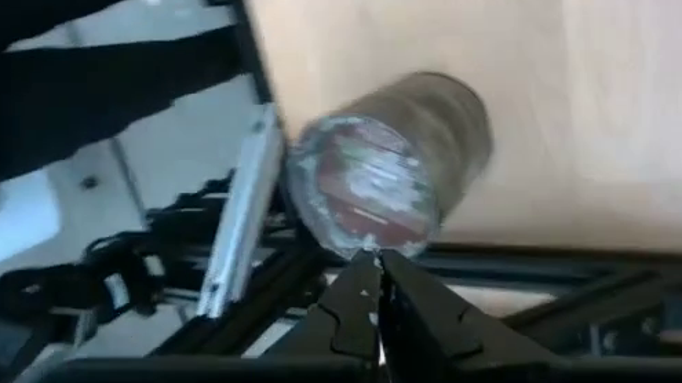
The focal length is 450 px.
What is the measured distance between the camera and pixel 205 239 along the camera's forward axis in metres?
0.41

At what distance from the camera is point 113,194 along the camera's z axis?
6.096 ft

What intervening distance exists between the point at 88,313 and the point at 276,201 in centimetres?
22.4

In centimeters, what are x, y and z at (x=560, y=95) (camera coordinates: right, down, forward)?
(10.8, -4.7, 22.1)

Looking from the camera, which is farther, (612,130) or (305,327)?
(612,130)

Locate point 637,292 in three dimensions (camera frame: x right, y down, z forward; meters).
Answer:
(0.132, 0.045, 0.200)

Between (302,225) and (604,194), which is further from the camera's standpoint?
(302,225)

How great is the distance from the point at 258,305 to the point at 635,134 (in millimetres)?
231

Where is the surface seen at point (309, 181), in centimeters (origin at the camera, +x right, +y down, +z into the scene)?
(-1.5, -0.5, 21.3)

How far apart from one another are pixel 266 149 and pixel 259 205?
4.1 centimetres

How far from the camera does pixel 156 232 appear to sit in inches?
18.27

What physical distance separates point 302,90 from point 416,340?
25.2 centimetres

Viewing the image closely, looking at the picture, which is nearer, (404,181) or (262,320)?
(404,181)

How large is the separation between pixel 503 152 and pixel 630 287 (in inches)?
3.48

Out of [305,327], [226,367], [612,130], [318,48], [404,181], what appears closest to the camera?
[226,367]

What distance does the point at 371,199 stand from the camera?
197 millimetres

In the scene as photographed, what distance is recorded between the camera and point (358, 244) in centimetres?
21.2

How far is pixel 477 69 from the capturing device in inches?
9.33

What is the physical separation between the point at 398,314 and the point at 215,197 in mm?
423

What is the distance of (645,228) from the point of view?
0.22m

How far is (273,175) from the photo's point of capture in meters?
0.32

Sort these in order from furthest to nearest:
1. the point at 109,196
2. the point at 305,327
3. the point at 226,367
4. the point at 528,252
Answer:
the point at 109,196 → the point at 528,252 → the point at 305,327 → the point at 226,367

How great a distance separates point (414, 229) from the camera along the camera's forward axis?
192mm
